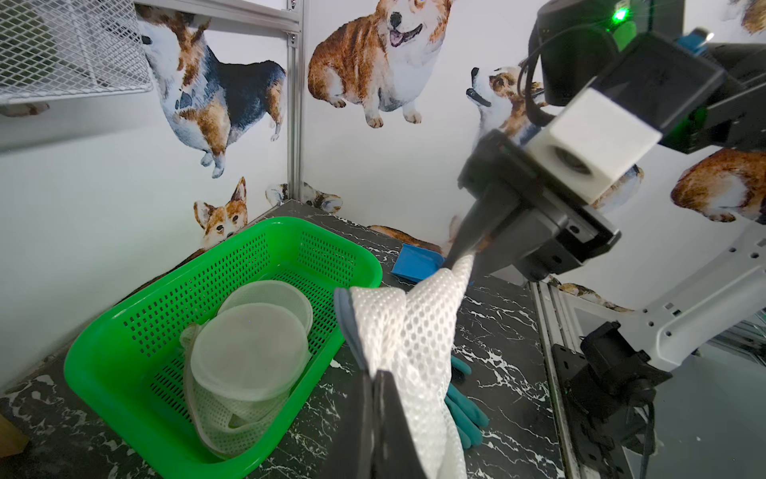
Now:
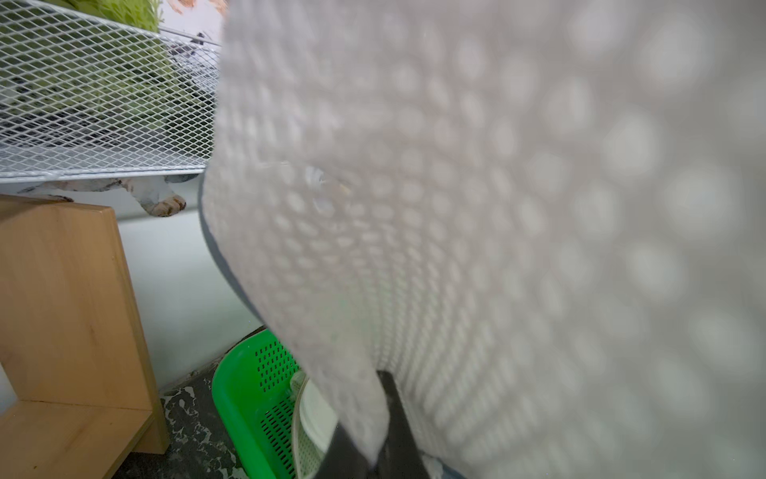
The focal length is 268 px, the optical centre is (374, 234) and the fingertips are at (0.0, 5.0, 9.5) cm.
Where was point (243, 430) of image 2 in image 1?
[117, 405]
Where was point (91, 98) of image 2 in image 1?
out of view
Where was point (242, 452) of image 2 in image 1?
[117, 426]
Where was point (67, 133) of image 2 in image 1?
out of view
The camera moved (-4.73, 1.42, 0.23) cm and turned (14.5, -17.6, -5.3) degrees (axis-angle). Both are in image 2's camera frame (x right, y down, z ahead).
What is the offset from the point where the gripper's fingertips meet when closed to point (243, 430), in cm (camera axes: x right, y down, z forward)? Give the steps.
Match in image 1: (117, 405)
Lens distortion: small
With the camera's turn undone = (117, 405) rotated by (-14.5, 17.6, 5.3) degrees = (198, 441)
Shift in x = 198 - 243 = -45 px
Pixels from centre = 198 - 374 = -176 px
Depth = (focal length * move right - pixels from centre * move ahead) / shift = (268 * (-4.73) - (-176) * 0.23) / (-45) = (-1267.64 - (-40.48)) / (-45) = -1227.16 / (-45) = 27.3 cm
Right of the camera ≈ -13.3 cm
Down from the camera ≈ 18.8 cm
Offset = (right, down, depth) - fingertips = (-13.3, 18.8, 27.3) - (0.0, 5.0, 9.5) = (-13.3, 13.8, 17.8) cm
Is that point where the fingertips would close? no
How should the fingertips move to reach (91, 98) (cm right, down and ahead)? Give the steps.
Match in image 1: out of view, so can't triangulate
Depth by eye ≈ 19.4 cm
Right of the camera ≈ -20.6 cm
Down from the camera ≈ -9.2 cm
Offset = (right, down, depth) - fingertips = (-20.6, -9.2, 19.4) - (0.0, 5.0, 9.5) = (-20.6, -14.2, 9.9) cm
Is that point where the fingertips would close? no
